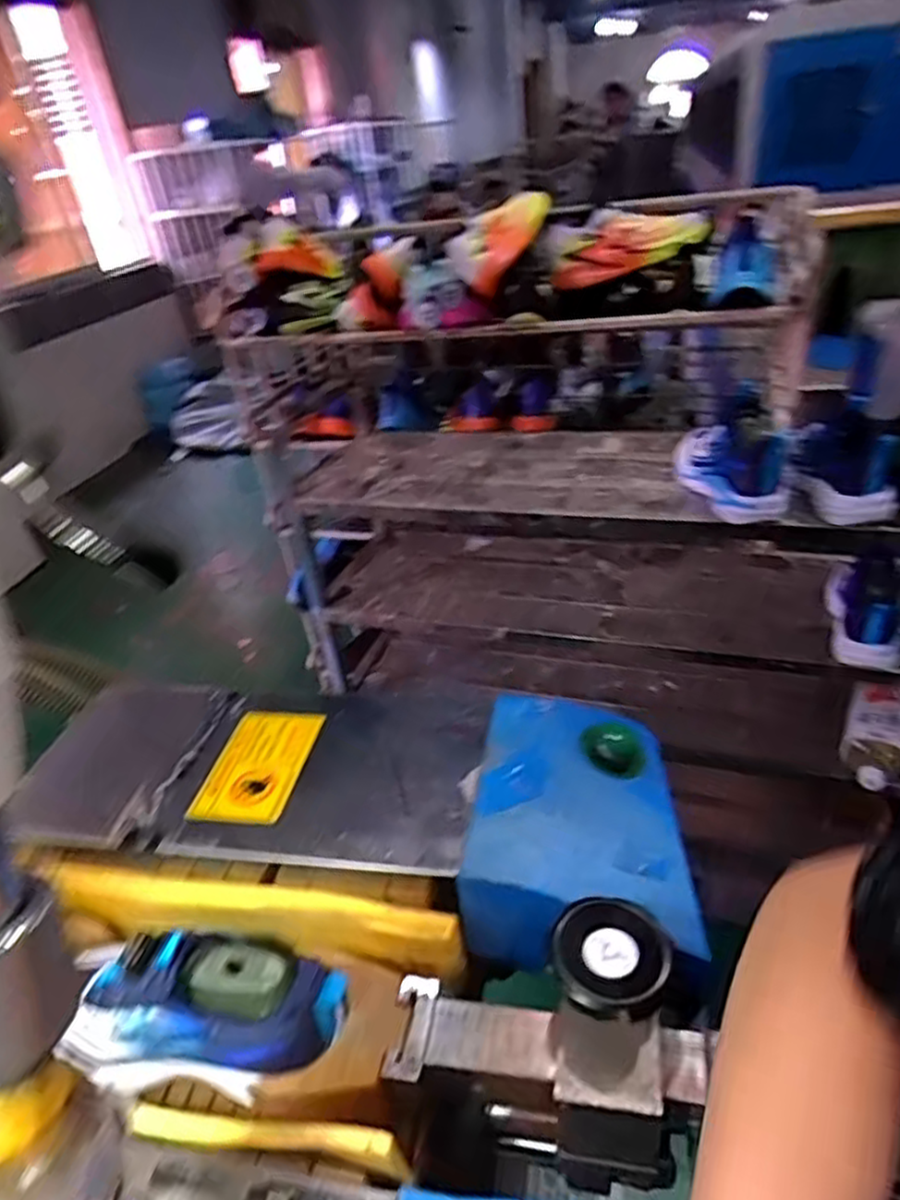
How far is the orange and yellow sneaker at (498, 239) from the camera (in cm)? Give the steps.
Edges: (547, 193), (472, 292)
True size parallel to the image plane ≈ 21.5 cm
Size in the image = √((547 - 472)² + (292 - 193)²) = 124 px
Focal length ≈ 700 px
Distance = focal length · true size / size in the image = 700 · 21.5 / 124 = 121.4 cm
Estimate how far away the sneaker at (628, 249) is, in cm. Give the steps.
Edges: (551, 275), (708, 217)
True size parallel to the image plane ≈ 28.4 cm
Size in the image = √((708 - 551)² + (275 - 217)²) = 167 px
Distance = focal length · true size / size in the image = 700 · 28.4 / 167 = 119.0 cm
